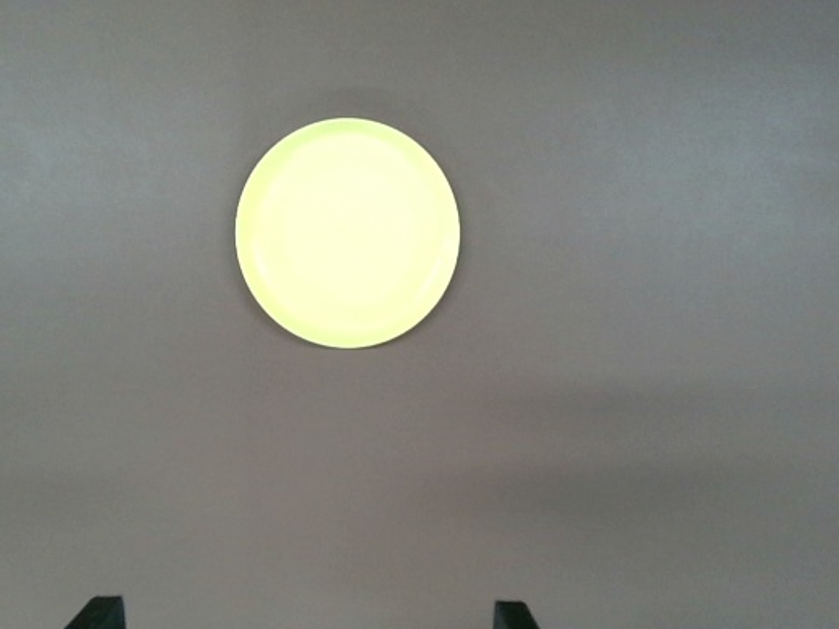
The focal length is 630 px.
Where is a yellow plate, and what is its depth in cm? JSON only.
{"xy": [347, 229], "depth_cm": 52.1}
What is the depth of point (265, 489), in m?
0.572
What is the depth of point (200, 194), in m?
0.519
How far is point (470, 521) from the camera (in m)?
0.581
